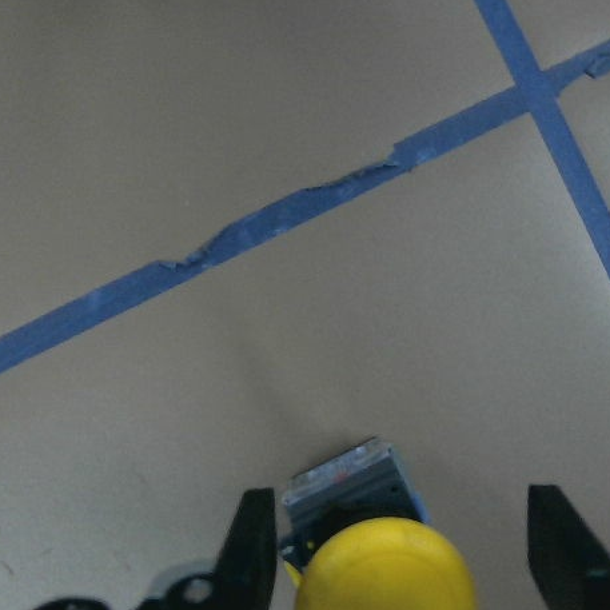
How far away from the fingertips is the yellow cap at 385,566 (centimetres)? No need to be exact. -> The distance from the fingertips to the yellow cap at 385,566 is 3 centimetres.
